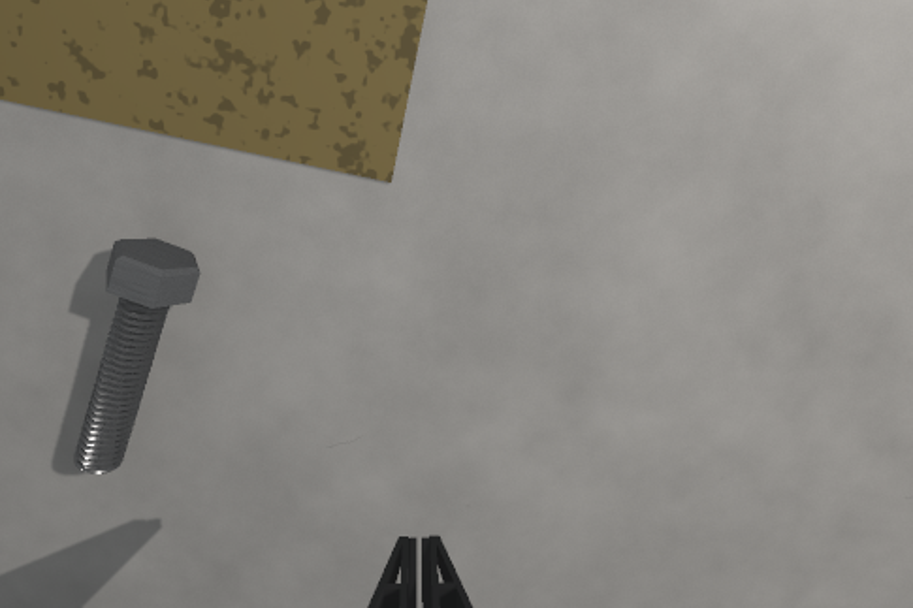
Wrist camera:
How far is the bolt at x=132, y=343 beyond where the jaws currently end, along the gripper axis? around 9.7 cm
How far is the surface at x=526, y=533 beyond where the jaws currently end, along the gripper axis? around 11.9 cm
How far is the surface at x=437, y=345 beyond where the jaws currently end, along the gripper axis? around 11.7 cm
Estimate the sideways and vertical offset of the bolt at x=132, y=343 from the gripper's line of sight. 11.7 cm left and 1.5 cm up
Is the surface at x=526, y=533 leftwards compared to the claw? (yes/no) no
